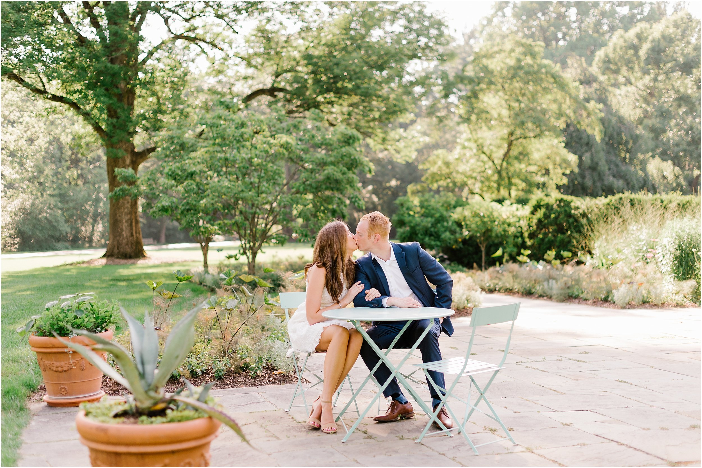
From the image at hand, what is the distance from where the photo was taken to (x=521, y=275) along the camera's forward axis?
12359 millimetres

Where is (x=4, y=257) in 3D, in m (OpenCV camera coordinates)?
(-15.57, 1.04, 26.44)

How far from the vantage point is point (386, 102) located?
16812 mm

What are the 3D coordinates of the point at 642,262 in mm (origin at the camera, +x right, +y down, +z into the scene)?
(5784, 560, 11664)

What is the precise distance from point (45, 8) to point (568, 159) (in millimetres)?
19960

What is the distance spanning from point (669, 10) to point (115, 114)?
3497cm

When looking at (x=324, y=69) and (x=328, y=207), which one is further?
(x=324, y=69)

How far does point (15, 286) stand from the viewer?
42.5ft

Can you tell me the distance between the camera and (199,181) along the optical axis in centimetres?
1167

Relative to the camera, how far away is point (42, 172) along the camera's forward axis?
105 ft

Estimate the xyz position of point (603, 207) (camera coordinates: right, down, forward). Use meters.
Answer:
(6.18, -0.65, 14.41)

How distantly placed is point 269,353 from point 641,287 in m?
7.36

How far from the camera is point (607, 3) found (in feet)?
132

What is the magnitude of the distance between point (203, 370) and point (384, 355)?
2.22 m

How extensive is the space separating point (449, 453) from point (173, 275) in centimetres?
1282

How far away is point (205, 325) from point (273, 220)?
19.5 ft

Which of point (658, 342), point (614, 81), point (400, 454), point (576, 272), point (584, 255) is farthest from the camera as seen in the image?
point (614, 81)

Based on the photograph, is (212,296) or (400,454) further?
(212,296)

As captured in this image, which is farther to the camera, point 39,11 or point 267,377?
point 39,11

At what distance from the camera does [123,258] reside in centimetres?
1861

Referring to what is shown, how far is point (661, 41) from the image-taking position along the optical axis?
31578 mm

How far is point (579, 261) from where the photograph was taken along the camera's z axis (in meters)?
14.8

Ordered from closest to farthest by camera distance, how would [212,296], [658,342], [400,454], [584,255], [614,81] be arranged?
1. [400,454]
2. [212,296]
3. [658,342]
4. [584,255]
5. [614,81]
